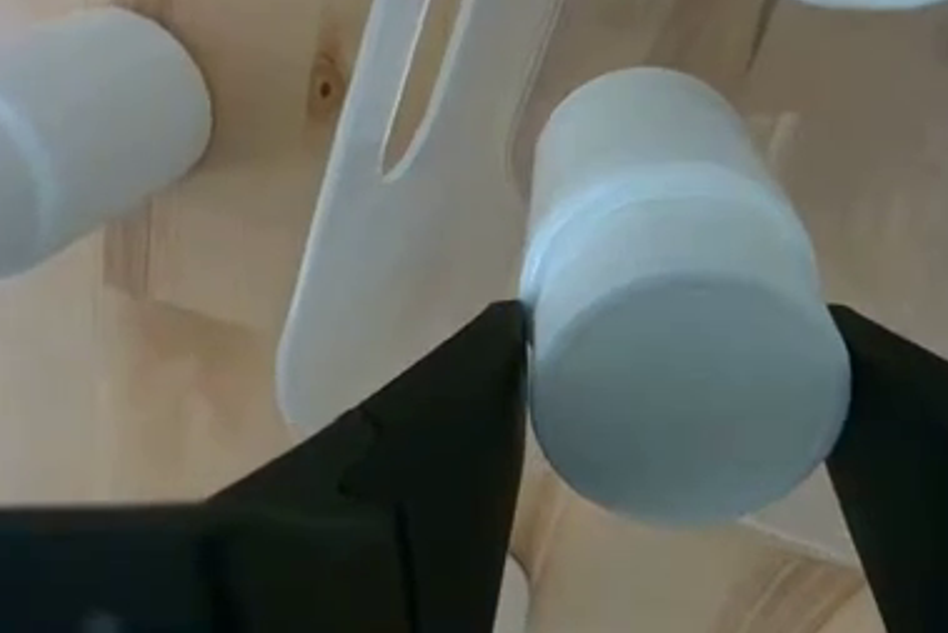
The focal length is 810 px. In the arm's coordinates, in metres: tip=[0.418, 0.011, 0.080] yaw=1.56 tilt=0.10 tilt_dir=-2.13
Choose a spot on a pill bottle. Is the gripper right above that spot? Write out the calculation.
Pill bottle: pixel (671, 334)
Spot straight below the gripper: (672, 340)
Offset right in the image ≈ 0.000 m
Offset up in the image ≈ 0.011 m
Image right, in the arm's axes = (cos(yaw), sin(yaw)) = (cos(1.56), sin(1.56)) = (0.011, 1.000)
Image up, in the arm's axes = (-sin(yaw), cos(yaw)) = (-1.000, 0.011)
Move = offset right × image right + offset up × image up = 0.000 × (0.011, 1.000) + 0.011 × (-1.000, 0.011) = (-0.011, 0.000) m
Goal = tip + move = (0.418, 0.011) + (-0.011, 0.000) = (0.407, 0.011) m
Distance to move = √((-0.011)² + 0.000²) = 0.011 m
Lined up (within 0.02 m)? 0.011 < 0.02, so yes
